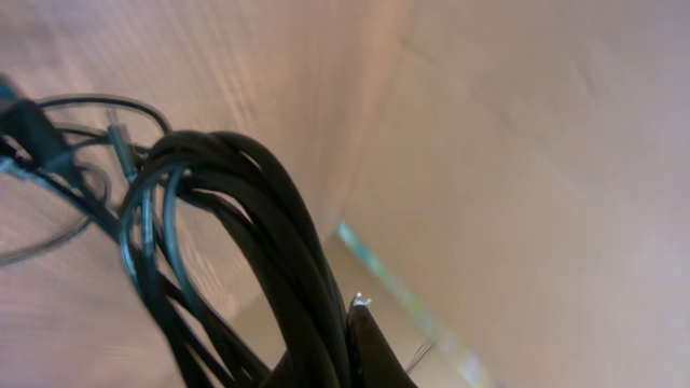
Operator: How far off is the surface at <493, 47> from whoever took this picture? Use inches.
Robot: Approximately 16.5 inches
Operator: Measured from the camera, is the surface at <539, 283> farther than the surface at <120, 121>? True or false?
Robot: True
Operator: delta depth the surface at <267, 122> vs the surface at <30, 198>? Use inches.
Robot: Approximately 5.9 inches
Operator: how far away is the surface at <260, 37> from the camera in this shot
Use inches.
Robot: Approximately 11.9 inches
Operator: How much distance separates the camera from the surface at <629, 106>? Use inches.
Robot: Approximately 13.9 inches
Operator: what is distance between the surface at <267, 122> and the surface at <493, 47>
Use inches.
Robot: Approximately 11.2 inches
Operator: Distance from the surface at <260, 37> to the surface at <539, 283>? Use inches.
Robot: Approximately 23.3 inches
